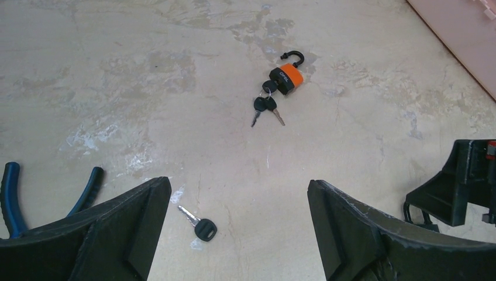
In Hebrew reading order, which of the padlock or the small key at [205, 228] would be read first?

The padlock.

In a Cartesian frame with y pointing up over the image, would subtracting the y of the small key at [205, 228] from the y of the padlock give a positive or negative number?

Positive.

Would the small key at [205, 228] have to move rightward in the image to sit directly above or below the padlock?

Yes.

